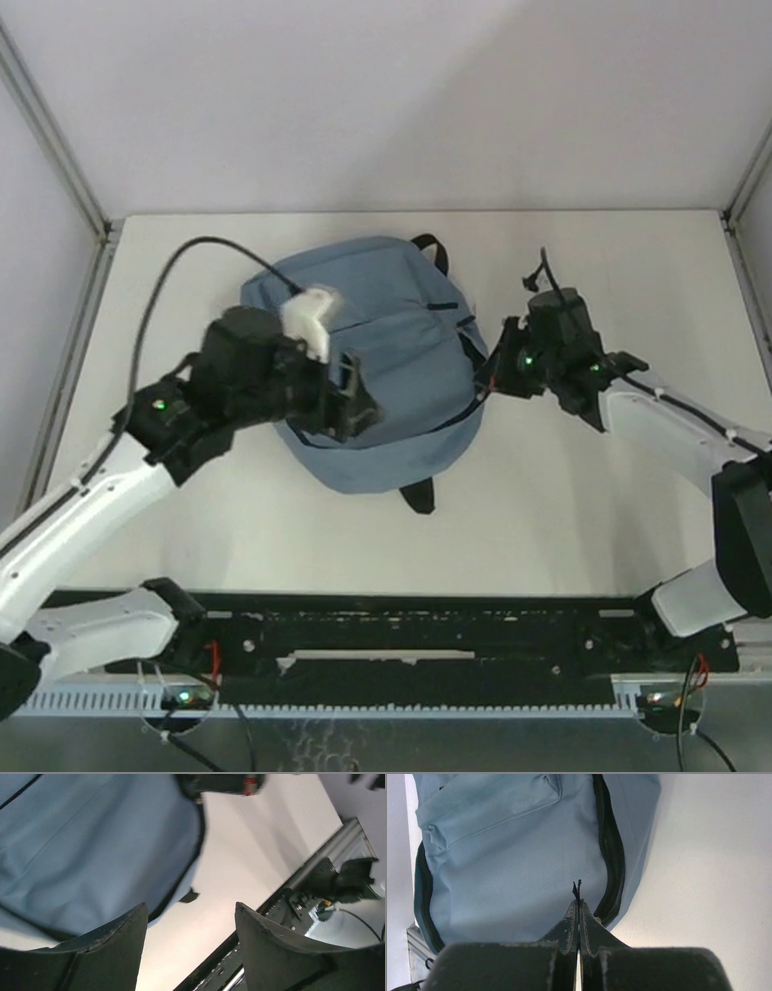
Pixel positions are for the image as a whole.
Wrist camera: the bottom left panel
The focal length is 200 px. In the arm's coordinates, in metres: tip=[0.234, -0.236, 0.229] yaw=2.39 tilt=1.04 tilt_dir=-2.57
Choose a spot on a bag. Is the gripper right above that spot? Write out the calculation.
Bag: pixel (81, 841)
Spot straight below the gripper: (157, 905)
Offset right in the image ≈ -0.096 m
Offset up in the image ≈ 0.081 m
Image right, in the arm's axes = (cos(yaw), sin(yaw)) = (cos(2.39), sin(2.39)) = (-0.731, 0.683)
Image up, in the arm's axes = (-sin(yaw), cos(yaw)) = (-0.683, -0.731)
Move = offset right × image right + offset up × image up = -0.096 × (-0.731, 0.683) + 0.081 × (-0.683, -0.731) = (0.015, -0.125) m
New position = tip + move = (0.234, -0.236) + (0.015, -0.125) = (0.249, -0.361) m
Length of the move = √(0.015² + (-0.125)²) = 0.126 m
Lined up (within 0.02 m)? 0.126 ≥ 0.02, so no
